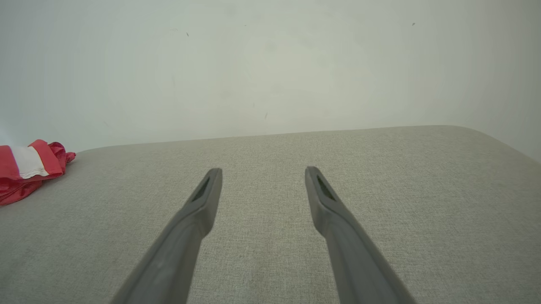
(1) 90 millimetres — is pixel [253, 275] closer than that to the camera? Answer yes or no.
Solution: No.
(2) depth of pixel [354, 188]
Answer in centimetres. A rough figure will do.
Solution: 27 centimetres.
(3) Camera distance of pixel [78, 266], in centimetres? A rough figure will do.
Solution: 23 centimetres.
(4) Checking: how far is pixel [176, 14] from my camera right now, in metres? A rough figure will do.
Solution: 0.54 metres.
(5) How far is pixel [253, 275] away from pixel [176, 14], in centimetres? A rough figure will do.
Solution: 66 centimetres.
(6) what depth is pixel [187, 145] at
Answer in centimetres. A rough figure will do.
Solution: 48 centimetres.
